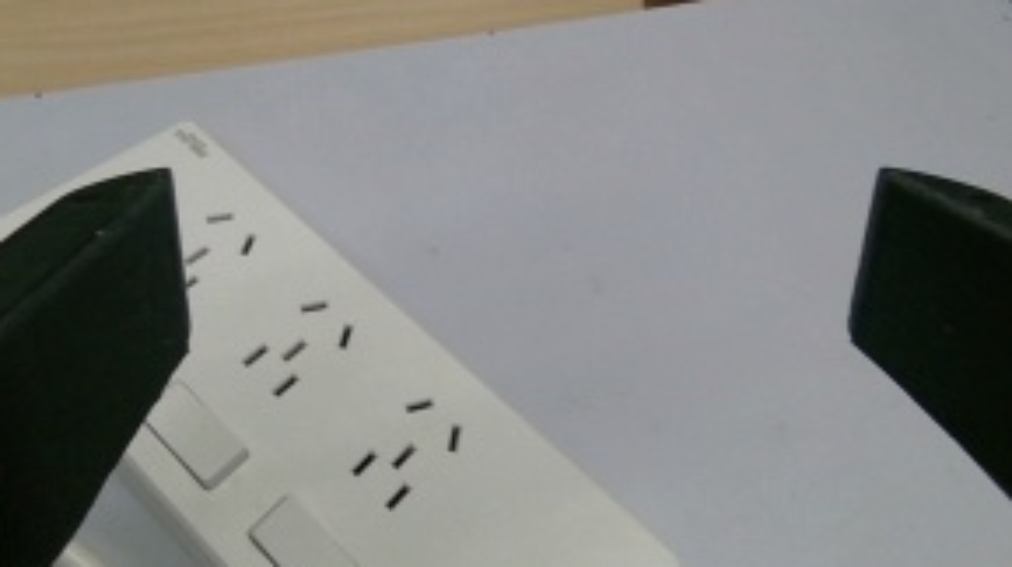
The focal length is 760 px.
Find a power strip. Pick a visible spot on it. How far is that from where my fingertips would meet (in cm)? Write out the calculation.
Where the fingertips would meet: pixel (537, 209), depth ≈ 11.2 cm
Power strip: pixel (348, 474), depth ≈ 20.3 cm
Forward = object depth − fingertip depth = 20.3 − 11.2 = 9.1 cm
Right of the fingertips ≈ -4.2 cm
Down from the fingertips ≈ 7.2 cm
Straight-line distance = √(forward² + right² + down²) = √(9.1² + (-4.2)² + 7.2²) = 12.3 cm
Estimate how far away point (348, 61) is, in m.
0.34
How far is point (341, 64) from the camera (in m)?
0.34
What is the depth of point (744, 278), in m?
0.31
